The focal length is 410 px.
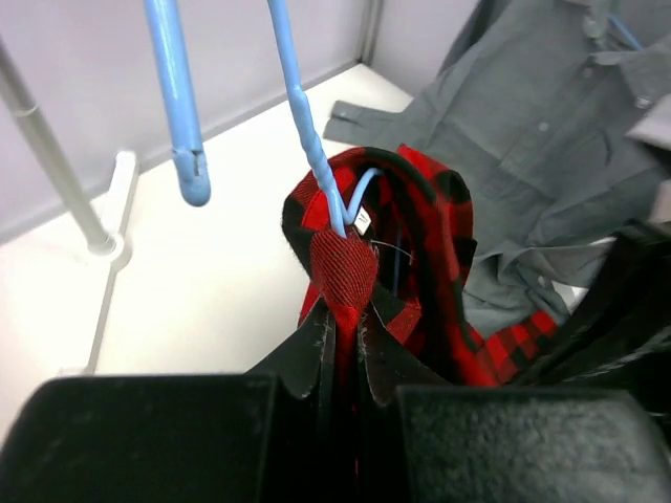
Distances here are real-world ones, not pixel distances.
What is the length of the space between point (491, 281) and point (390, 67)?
580 millimetres

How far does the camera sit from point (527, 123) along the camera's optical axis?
0.56 metres

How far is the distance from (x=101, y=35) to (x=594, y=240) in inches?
27.43

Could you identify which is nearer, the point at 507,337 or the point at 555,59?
the point at 555,59

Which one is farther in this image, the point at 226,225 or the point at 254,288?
the point at 226,225

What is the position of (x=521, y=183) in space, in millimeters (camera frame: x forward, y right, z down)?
(621, 276, -104)

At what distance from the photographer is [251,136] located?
75.2cm

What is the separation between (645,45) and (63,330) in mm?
747

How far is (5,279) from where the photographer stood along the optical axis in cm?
54.6

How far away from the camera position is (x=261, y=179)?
0.70 meters

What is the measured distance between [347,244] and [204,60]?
66.2 centimetres

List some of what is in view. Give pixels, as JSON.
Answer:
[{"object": "light-blue hanger", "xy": [301, 105]}]

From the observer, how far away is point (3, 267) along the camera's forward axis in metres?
0.56

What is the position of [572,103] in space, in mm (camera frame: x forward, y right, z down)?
(504, 289, -185)

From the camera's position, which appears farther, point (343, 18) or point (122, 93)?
point (343, 18)

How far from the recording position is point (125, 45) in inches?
21.89

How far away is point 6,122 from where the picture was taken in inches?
20.11

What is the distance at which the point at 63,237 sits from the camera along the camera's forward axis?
59.2 centimetres
